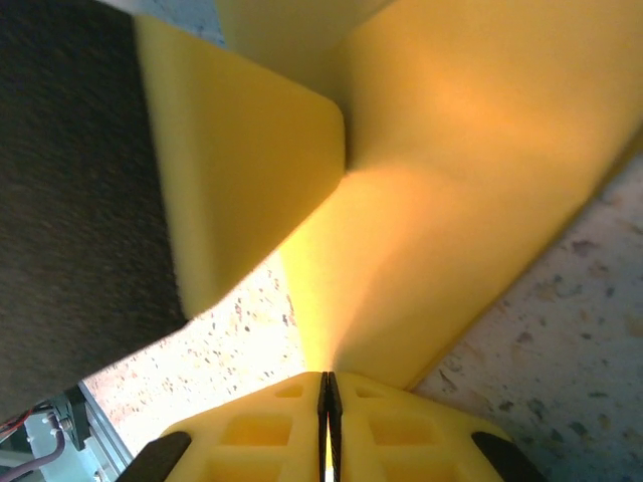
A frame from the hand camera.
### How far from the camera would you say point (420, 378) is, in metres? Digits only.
0.077

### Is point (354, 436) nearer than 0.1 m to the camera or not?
yes

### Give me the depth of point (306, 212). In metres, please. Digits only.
0.067

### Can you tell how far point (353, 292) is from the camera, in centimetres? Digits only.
8.3

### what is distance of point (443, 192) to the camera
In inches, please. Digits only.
2.5

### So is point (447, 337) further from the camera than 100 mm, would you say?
no

